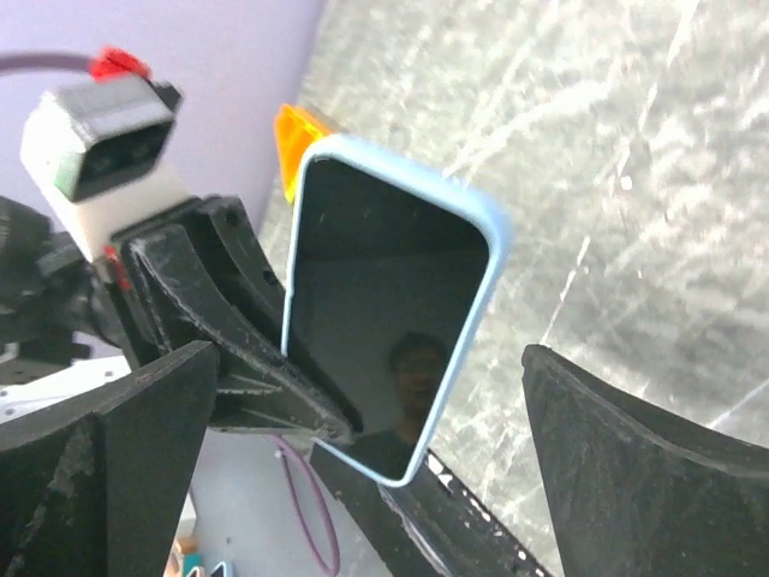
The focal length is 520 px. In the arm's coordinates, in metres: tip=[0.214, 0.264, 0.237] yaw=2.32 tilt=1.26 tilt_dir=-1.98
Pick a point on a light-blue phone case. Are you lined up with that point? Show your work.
Light-blue phone case: pixel (454, 197)
Where the gripper would land if lowered straight down: (703, 367)
Offset right in the picture ≈ 0.020 m, after correcting for the viewing angle (in raw pixels, the point is left of the landing spot)
Offset up in the picture ≈ 0.045 m
Picture right, in the arm's axes = (cos(yaw), sin(yaw)) = (cos(2.32), sin(2.32)) = (-0.681, 0.732)
Picture up, in the arm's axes = (-sin(yaw), cos(yaw)) = (-0.732, -0.681)
Move = offset right × picture right + offset up × picture up = 0.020 × (-0.681, 0.732) + 0.045 × (-0.732, -0.681) = (-0.047, -0.016) m
New position = tip + move = (0.214, 0.264) + (-0.047, -0.016) = (0.167, 0.248) m
Length of the move = √((-0.047)² + (-0.016)²) = 0.050 m
Lined up (within 0.02 m)? 0.050 ≥ 0.02, so no
